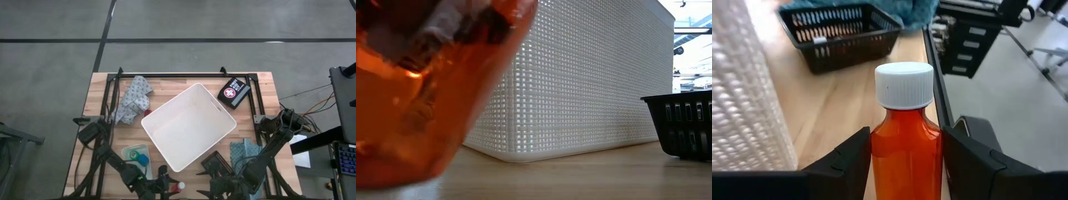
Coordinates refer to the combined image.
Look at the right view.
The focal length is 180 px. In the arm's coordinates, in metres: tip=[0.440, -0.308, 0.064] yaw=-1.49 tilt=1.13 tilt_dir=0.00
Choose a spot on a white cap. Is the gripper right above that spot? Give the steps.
White cap: pixel (904, 83)
Going straight down, the gripper lands at: (908, 132)
Offset right in the image ≈ -0.010 m
Offset up in the image ≈ 0.005 m
Image right, in the arm's axes = (cos(yaw), sin(yaw)) = (cos(-1.49), sin(-1.49)) = (0.081, -0.997)
Image up, in the arm's axes = (-sin(yaw), cos(yaw)) = (0.997, 0.081)
Move = offset right × image right + offset up × image up = -0.010 × (0.081, -0.997) + 0.005 × (0.997, 0.081) = (0.004, 0.010) m
New position = tip + move = (0.440, -0.308) + (0.004, 0.010) = (0.444, -0.298) m
Distance to move = √(0.004² + 0.010²) = 0.011 m
Lined up (within 0.02 m)? 0.011 < 0.02, so yes
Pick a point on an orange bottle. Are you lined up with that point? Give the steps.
Orange bottle: pixel (906, 155)
Going straight down, the gripper lands at: (908, 132)
Offset right in the image ≈ -0.002 m
Offset up in the image ≈ -0.018 m
Image right, in the arm's axes = (cos(yaw), sin(yaw)) = (cos(-1.49), sin(-1.49)) = (0.081, -0.997)
Image up, in the arm's axes = (-sin(yaw), cos(yaw)) = (0.997, 0.081)
Move = offset right × image right + offset up × image up = -0.002 × (0.081, -0.997) + (-0.018) × (0.997, 0.081) = (-0.018, 0.001) m
New position = tip + move = (0.440, -0.308) + (-0.018, 0.001) = (0.422, -0.307) m
Distance to move = √((-0.018)² + 0.001²) = 0.018 m
Lined up (within 0.02 m)? 0.018 < 0.02, so yes
